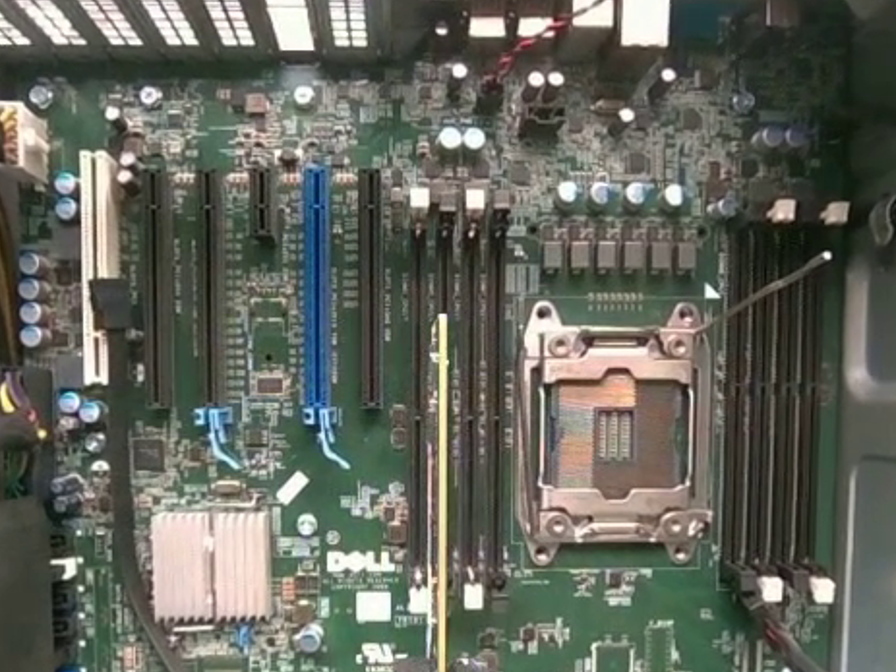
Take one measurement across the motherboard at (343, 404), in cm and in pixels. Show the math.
Actual span ~ 30.3 cm
Opposite edges: (59, 406), (833, 403)
Apparent span = sqrt((833 - 59)**2 + (406 - 403)**2) = 774 px
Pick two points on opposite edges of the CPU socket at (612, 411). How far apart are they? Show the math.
Actual span ~ 8.4 cm
Opposite edges: (611, 329), (614, 544)
Apparent span = sqrt((614 - 611)**2 + (544 - 329)**2) = 215 px
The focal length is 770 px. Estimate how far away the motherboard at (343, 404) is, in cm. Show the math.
Distance = focal length * actual span / apparent span = 770 * 30.3 / 774 = 30.1 cm
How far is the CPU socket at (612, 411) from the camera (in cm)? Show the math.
Distance = focal length * actual span / apparent span = 770 * 8.4 / 215 = 30.1 cm
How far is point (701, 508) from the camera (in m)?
0.302
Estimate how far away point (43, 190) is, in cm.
29.0
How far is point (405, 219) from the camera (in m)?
0.295
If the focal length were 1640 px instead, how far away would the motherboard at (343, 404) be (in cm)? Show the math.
Distance = focal length * actual span / apparent span = 1640 * 30.3 / 774 = 64.2 cm
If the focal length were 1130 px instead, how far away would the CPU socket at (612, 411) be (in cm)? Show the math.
Distance = focal length * actual span / apparent span = 1130 * 8.4 / 215 = 44.1 cm
